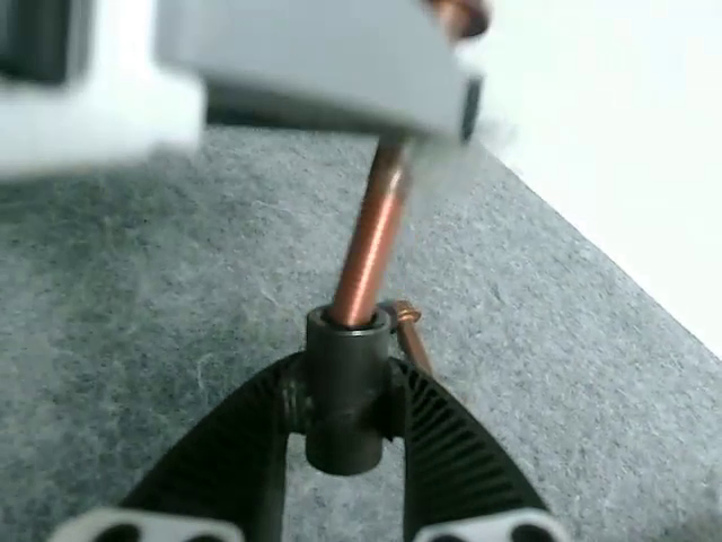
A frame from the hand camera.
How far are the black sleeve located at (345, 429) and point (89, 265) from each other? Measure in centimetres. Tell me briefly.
About 15.6 centimeters apart.

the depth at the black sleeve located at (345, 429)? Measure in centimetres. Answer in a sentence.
The camera is 11.4 centimeters from the black sleeve located at (345, 429).

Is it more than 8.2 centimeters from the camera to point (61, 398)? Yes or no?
yes

